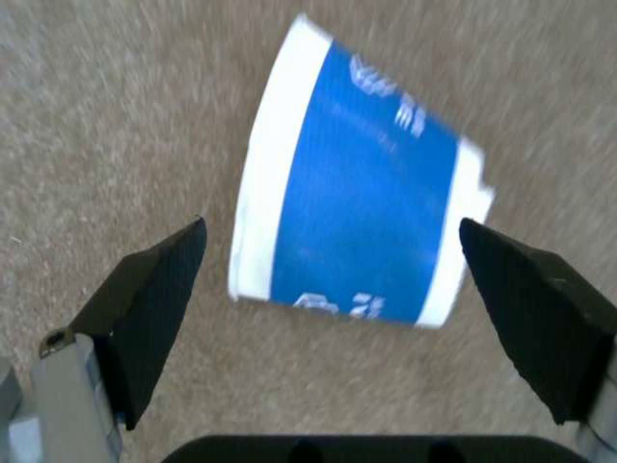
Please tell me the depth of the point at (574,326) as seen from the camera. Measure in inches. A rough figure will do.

Depth: 3 inches.

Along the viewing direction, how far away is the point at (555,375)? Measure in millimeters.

I'd estimate 83 millimeters.

